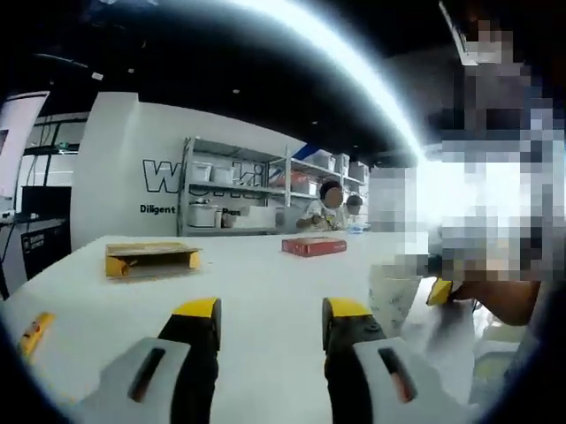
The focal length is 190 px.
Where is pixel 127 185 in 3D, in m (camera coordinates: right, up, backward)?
(-2.035, 0.391, -1.915)

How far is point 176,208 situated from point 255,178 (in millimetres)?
1430

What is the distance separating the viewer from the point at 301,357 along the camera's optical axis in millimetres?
148

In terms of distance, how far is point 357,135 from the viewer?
134.94 inches

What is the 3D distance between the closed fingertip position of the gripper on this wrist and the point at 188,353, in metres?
0.082

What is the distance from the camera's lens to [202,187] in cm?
253.7

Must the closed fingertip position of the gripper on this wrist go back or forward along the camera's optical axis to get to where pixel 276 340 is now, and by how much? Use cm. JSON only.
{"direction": "forward", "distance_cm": 5.5}

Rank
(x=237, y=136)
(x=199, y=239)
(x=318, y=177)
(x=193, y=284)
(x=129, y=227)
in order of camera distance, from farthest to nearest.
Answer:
(x=318, y=177), (x=237, y=136), (x=129, y=227), (x=199, y=239), (x=193, y=284)

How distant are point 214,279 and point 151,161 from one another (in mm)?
2559

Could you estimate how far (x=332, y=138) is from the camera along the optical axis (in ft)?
12.010

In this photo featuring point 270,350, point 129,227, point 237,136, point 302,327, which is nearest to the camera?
point 270,350

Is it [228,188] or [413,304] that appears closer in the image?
[413,304]

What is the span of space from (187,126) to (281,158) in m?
1.604

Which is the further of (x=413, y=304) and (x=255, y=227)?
(x=255, y=227)

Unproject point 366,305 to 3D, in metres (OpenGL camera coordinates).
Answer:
(0.148, -0.151, -0.255)

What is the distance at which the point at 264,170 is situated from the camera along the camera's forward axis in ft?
10.721

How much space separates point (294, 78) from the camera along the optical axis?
2.004 m

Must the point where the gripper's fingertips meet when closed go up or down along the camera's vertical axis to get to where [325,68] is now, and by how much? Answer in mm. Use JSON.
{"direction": "up", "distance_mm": 1878}

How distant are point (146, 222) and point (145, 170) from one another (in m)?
0.716

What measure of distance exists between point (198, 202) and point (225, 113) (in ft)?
5.715

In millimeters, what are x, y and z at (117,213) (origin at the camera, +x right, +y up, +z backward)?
(-2149, 5, -1816)

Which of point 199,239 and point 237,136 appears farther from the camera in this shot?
point 237,136

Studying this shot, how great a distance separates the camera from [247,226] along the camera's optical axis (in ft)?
8.071

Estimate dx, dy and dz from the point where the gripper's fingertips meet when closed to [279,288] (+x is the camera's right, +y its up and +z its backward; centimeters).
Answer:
(0.8, -9.9, -22.7)

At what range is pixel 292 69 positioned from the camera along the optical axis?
72.46 inches

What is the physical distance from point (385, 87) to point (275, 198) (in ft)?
8.673

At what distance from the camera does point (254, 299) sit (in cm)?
29.6
